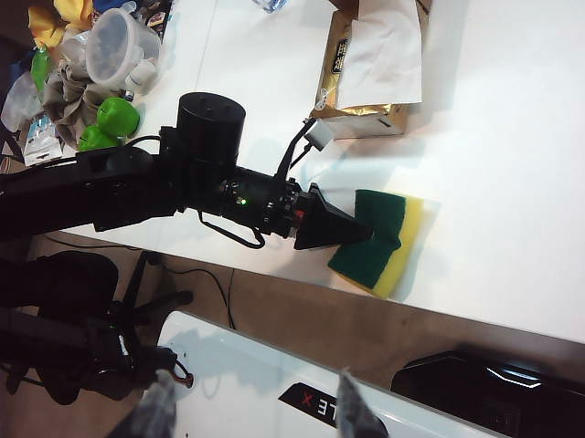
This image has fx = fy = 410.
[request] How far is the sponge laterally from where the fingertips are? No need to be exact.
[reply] Right: 8 cm.
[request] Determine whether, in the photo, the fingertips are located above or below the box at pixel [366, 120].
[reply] Below.
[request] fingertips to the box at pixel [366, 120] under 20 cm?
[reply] Nope.
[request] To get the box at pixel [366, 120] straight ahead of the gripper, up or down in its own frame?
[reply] Down.
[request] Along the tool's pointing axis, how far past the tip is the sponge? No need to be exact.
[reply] 26 cm.
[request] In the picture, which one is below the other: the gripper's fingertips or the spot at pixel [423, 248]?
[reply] The gripper's fingertips.
